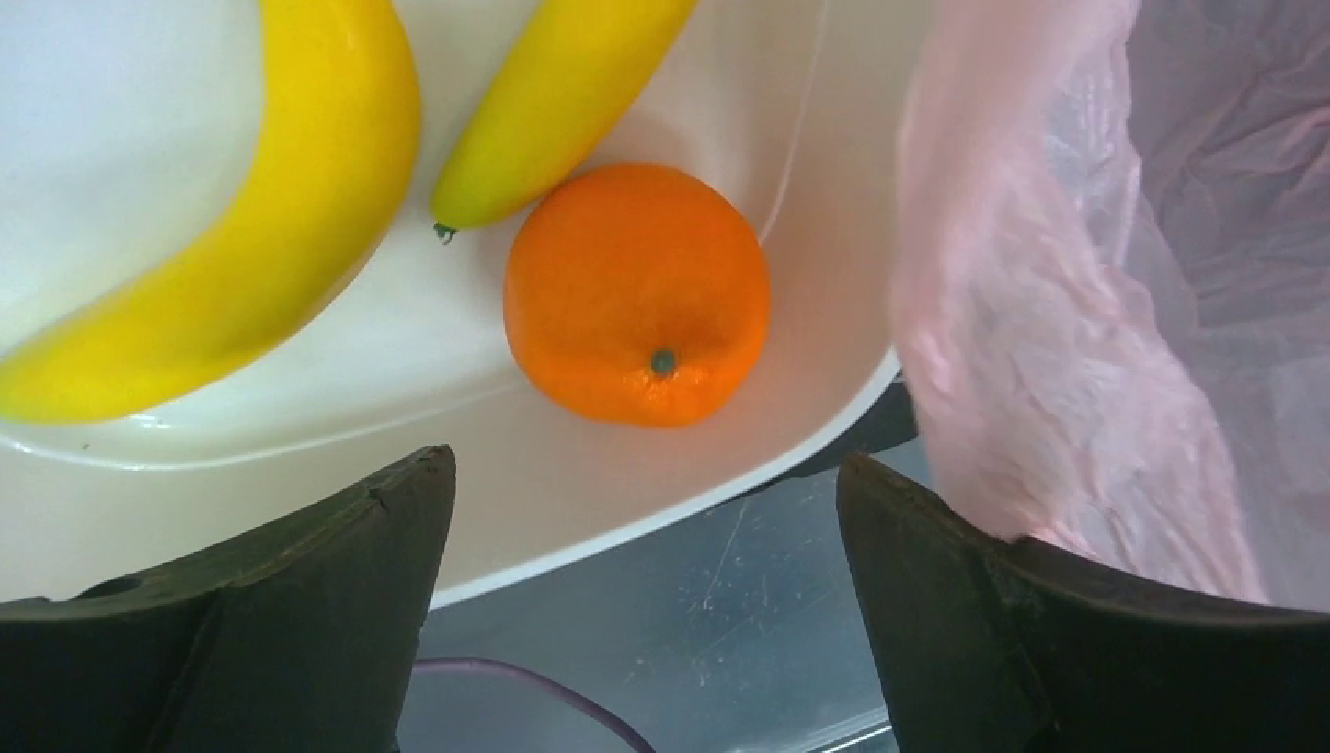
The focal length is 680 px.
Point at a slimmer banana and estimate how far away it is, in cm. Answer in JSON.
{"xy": [557, 94], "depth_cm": 16.1}
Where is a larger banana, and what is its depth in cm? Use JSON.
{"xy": [237, 220], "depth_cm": 16.2}
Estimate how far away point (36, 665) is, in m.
0.049
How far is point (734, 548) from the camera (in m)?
0.374
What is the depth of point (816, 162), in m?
0.188
